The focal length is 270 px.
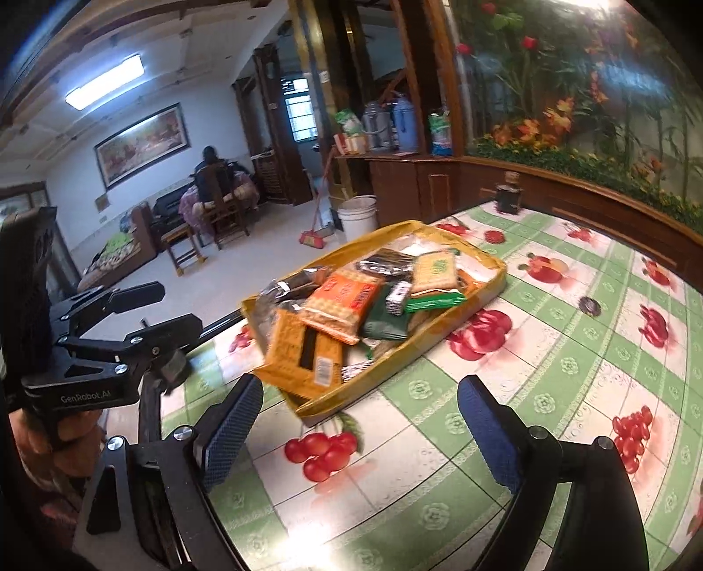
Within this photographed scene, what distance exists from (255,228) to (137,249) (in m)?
2.230

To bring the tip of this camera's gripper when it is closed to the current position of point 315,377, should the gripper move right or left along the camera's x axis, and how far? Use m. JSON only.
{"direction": "left", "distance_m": 0.038}

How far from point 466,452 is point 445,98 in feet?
5.592

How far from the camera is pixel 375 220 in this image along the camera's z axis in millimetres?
1920

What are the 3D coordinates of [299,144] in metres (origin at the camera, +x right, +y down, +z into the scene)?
(-1.025, -2.721, 4.020)

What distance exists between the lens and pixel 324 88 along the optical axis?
1616 mm

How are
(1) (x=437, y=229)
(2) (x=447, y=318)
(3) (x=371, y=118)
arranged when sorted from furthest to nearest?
(3) (x=371, y=118) > (1) (x=437, y=229) > (2) (x=447, y=318)

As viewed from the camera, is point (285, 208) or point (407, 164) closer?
point (407, 164)

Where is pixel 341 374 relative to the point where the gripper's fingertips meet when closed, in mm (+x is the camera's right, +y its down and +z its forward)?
(-17, 29, 109)

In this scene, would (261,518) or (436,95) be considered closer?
(261,518)

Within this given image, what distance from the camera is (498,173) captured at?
3.563 ft

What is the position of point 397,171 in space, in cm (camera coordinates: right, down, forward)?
(22.8, -76.5, 144.5)

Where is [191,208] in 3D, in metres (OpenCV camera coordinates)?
(-1.970, -1.107, 2.602)

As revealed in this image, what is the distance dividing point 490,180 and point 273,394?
1.360 m

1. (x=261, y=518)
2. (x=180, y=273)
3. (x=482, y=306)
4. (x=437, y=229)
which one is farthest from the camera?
(x=180, y=273)

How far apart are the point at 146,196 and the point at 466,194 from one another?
4935 millimetres

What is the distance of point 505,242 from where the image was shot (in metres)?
0.413

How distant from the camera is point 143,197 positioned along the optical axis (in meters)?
3.337

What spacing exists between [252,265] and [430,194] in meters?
1.634

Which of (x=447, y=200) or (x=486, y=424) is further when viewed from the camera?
(x=447, y=200)

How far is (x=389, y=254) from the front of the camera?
0.366 metres

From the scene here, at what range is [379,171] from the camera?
157.6 cm

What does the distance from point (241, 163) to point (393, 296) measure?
197.02 inches

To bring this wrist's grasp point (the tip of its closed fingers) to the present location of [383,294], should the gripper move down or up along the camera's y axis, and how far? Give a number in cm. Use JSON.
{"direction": "up", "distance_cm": 4.6}

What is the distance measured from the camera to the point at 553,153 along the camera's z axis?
0.834 metres

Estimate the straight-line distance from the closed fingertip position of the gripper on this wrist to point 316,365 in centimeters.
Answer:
11.1

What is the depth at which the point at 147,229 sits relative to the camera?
3217 millimetres
